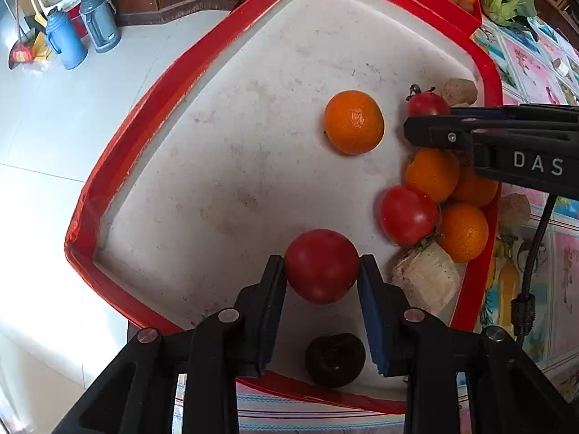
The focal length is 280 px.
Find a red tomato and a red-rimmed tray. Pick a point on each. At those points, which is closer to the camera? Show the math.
Red tomato: pixel (320, 260), depth ~ 10.6 cm
Red-rimmed tray: pixel (220, 167), depth ~ 13.9 cm
Depths: 10.6 < 13.9
Closer: red tomato
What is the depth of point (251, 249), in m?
0.131
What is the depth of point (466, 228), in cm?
14.0
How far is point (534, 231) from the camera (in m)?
0.197
